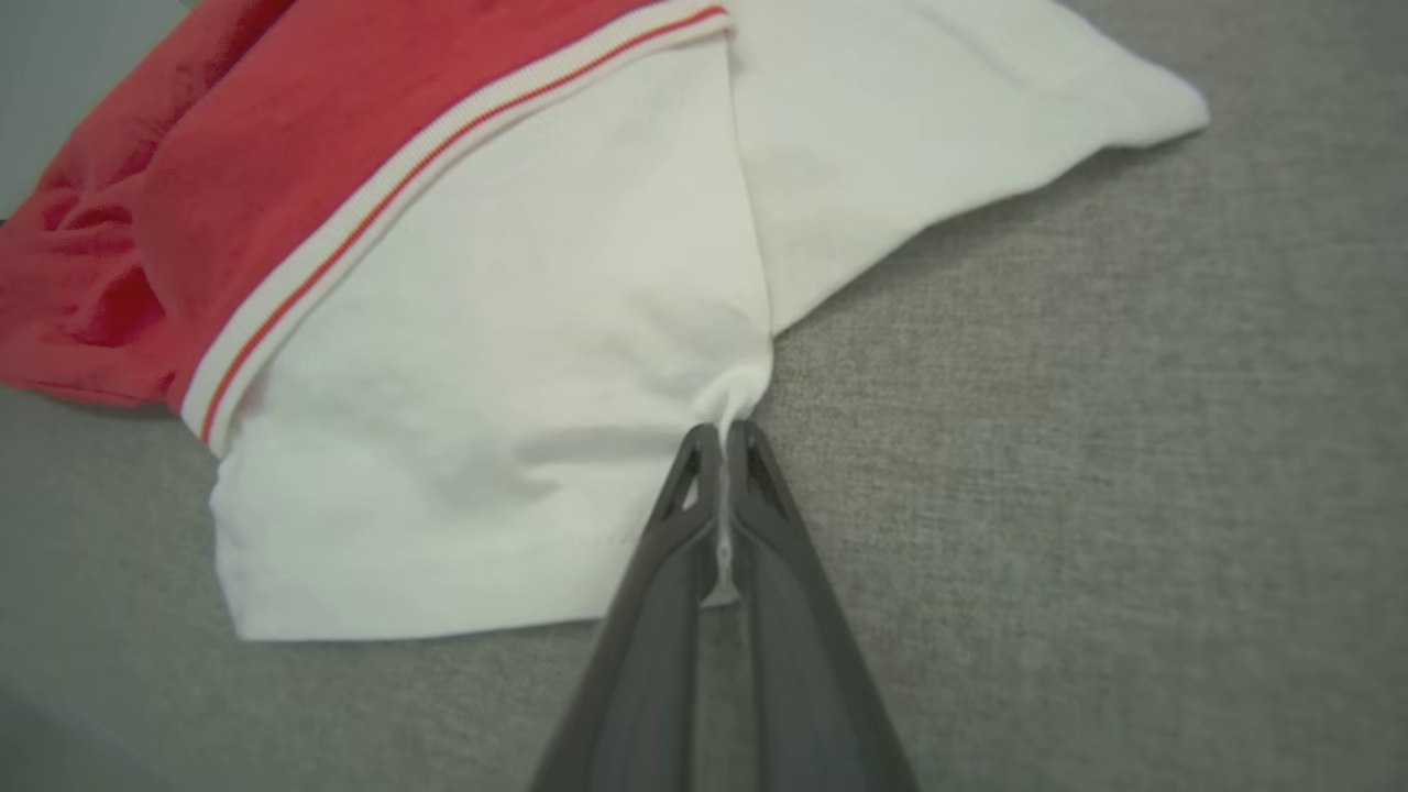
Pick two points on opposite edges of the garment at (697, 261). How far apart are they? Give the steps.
True size ≈ 21.6 cm
Opposite edges: (215, 514), (1112, 44)
Apparent size = √((1112 − 215)² + (514 − 44)²) = 1013 px
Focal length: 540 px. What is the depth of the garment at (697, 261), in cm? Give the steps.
Distance from the camera = focal length × true size / apparent size = 540 × 21.6 / 1013 = 11.5 cm
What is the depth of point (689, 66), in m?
0.115
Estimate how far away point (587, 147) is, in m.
0.111
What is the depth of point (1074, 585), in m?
0.077
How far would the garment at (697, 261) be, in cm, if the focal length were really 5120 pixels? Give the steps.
Distance from the camera = focal length × true size / apparent size = 5120 × 21.6 / 1013 = 109.2 cm
